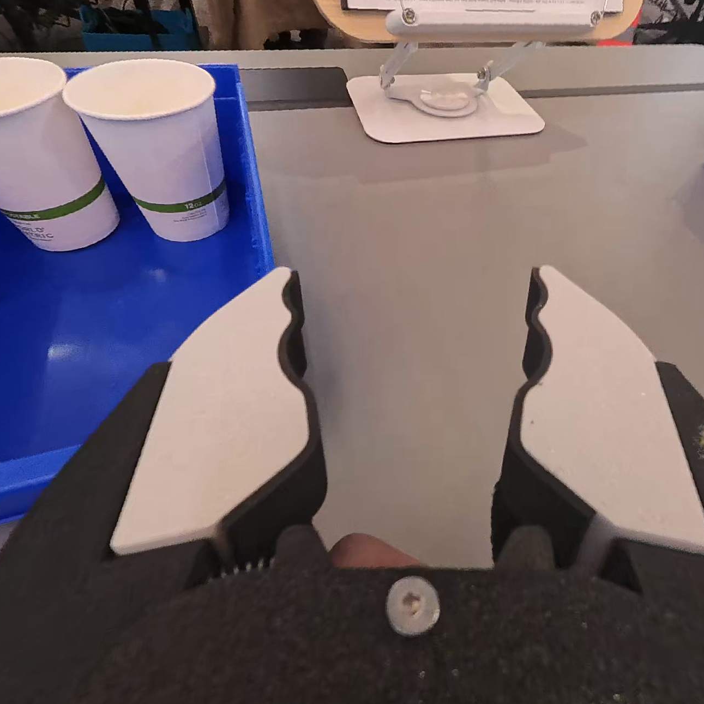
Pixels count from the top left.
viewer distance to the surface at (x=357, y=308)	33.0 cm
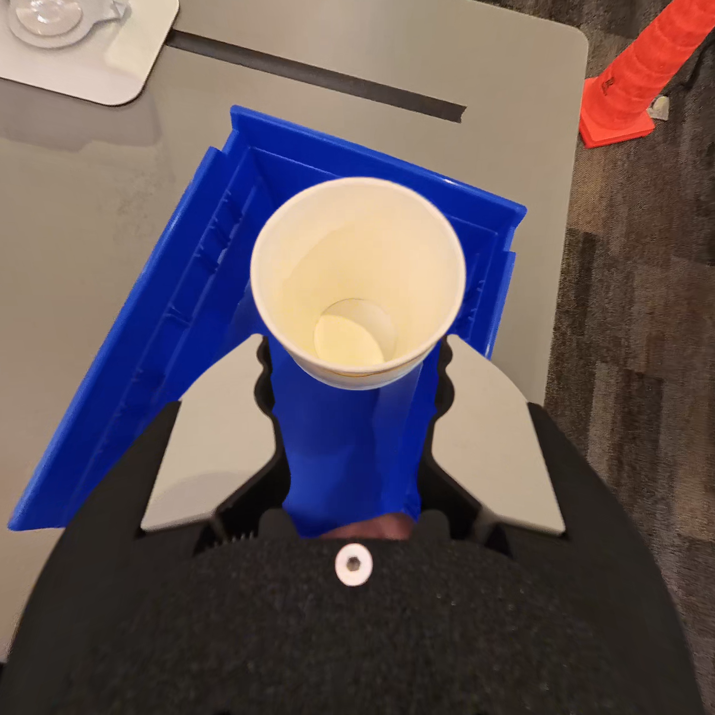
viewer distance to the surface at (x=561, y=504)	6.2 cm
